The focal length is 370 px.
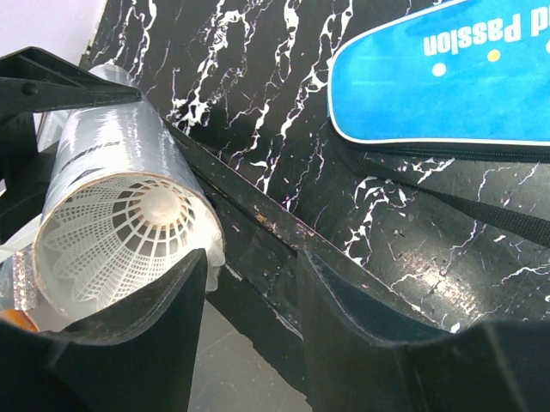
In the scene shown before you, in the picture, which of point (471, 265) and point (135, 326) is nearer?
point (135, 326)

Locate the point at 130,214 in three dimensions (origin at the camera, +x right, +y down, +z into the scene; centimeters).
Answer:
(-6.3, 0.4, 15.9)

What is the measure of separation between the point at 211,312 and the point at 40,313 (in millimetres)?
405

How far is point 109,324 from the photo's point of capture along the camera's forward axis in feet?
0.236

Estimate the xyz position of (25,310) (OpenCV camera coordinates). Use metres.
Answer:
(-0.465, 0.194, 0.659)

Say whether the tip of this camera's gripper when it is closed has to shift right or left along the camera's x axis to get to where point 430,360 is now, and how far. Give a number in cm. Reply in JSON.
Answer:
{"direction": "right", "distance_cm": 2.8}

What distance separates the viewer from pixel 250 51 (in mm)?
423

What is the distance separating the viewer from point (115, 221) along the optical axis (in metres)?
0.153

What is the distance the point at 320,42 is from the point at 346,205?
16.8 centimetres

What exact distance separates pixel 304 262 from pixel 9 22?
0.629 m

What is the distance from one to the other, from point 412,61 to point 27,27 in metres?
0.562

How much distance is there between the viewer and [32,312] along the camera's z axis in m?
0.662

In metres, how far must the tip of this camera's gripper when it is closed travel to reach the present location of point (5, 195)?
0.191

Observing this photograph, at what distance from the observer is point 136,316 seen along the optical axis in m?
0.078

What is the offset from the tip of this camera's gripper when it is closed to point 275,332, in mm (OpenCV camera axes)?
(10, 118, 260)

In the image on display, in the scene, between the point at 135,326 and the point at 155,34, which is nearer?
the point at 135,326

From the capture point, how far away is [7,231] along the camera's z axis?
223 mm

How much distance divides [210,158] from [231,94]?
0.270ft

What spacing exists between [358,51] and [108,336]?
340mm

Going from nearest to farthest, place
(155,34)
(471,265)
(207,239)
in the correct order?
(207,239) < (471,265) < (155,34)

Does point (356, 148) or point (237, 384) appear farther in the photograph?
point (237, 384)

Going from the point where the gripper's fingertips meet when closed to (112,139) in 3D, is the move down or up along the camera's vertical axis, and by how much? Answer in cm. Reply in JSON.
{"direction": "up", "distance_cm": 5.1}

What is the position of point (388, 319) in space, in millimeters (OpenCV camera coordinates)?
(24, 25, 81)

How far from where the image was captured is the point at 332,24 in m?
0.375

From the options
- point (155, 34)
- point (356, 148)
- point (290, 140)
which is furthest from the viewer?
point (155, 34)

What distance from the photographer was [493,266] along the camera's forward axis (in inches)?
12.19

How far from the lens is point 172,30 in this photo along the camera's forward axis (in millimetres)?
484
